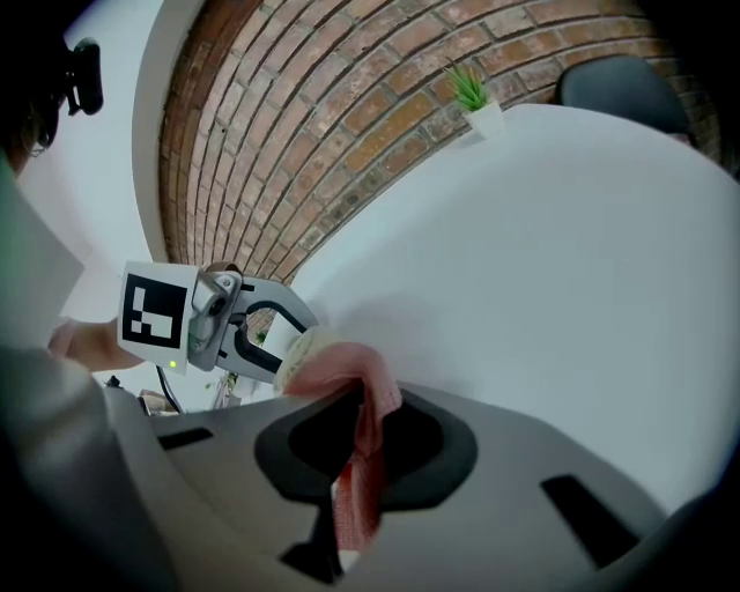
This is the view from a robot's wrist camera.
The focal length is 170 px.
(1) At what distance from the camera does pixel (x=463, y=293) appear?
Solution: ~0.110 meters
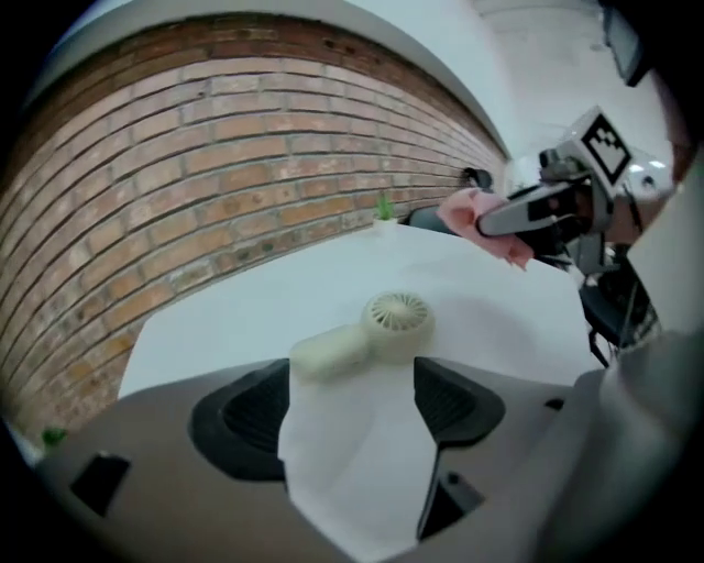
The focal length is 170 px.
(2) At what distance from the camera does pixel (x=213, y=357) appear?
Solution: ~0.162 meters
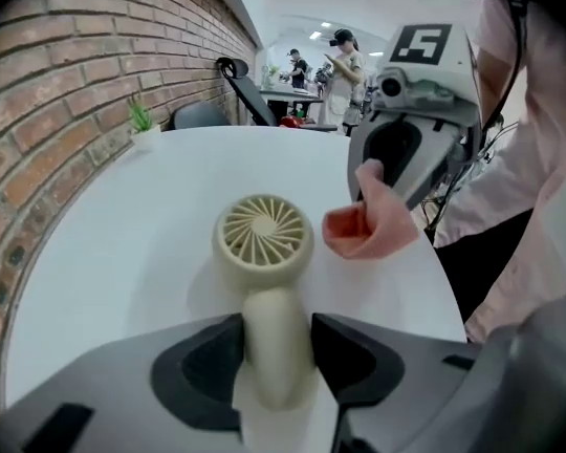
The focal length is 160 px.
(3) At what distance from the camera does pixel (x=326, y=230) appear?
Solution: ~0.116 meters
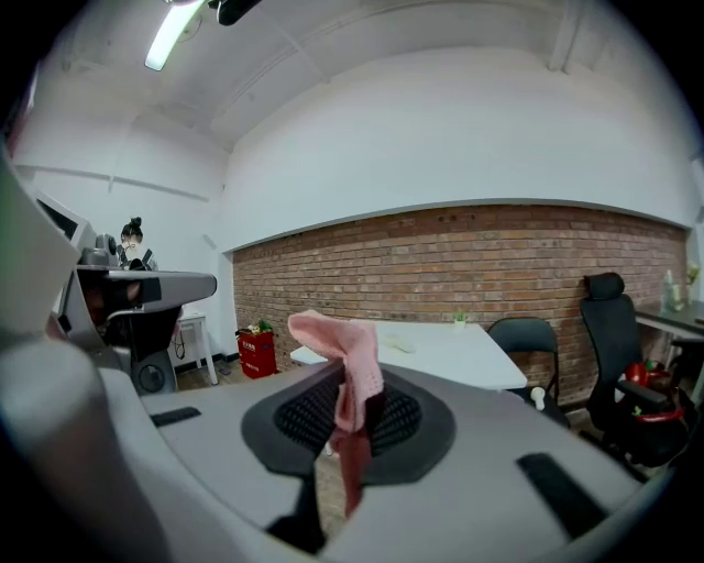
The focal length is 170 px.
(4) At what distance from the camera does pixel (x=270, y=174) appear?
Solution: ~1.359 meters
